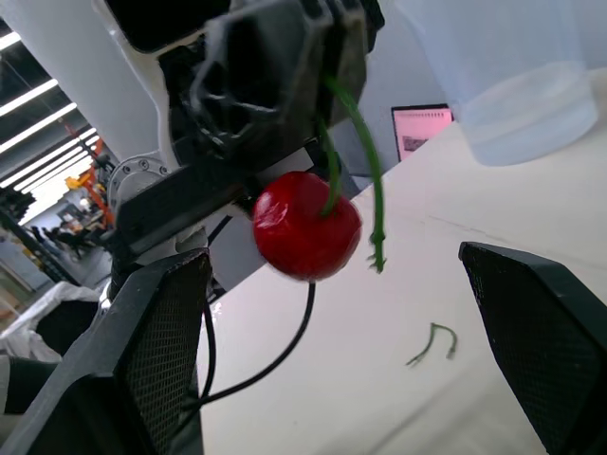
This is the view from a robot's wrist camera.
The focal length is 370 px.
Q: quick check: the spot at pixel (537, 263) or the spot at pixel (431, 230) closer to cam?
A: spot at pixel (537, 263)
Q: quick check: the spot at pixel (523, 126) or the spot at pixel (556, 299) closer to cam?
A: spot at pixel (556, 299)
Q: How far does the spot at pixel (268, 256) lie from the point of view of this shot in centimeters? Number only.
A: 8.9
